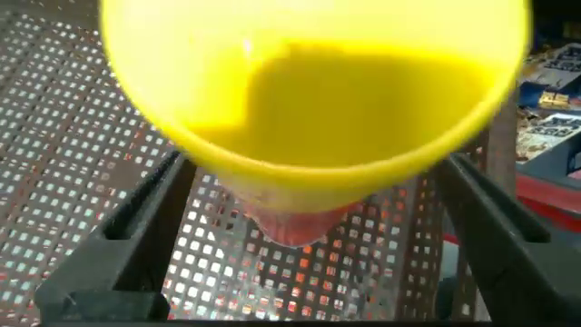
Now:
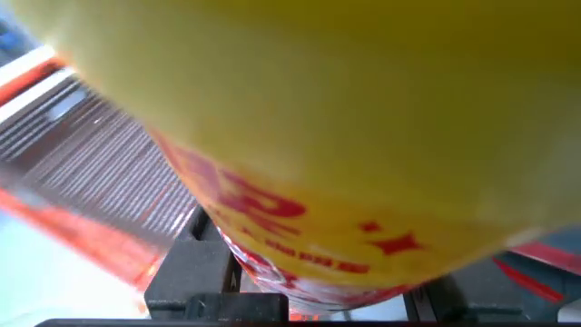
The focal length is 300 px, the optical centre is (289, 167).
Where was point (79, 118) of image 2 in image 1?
out of view
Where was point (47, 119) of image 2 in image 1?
out of view
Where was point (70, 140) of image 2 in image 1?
out of view
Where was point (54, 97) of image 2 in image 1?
out of view
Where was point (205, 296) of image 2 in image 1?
on the gripper
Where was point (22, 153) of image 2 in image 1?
out of view
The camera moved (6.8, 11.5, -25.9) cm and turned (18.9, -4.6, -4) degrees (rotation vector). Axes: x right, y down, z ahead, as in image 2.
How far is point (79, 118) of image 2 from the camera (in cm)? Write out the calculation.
In image 1: out of view, so can't triangulate
Depth ≈ 55.8 cm
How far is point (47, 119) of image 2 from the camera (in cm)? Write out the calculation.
In image 1: out of view, so can't triangulate
Depth ≈ 52.6 cm
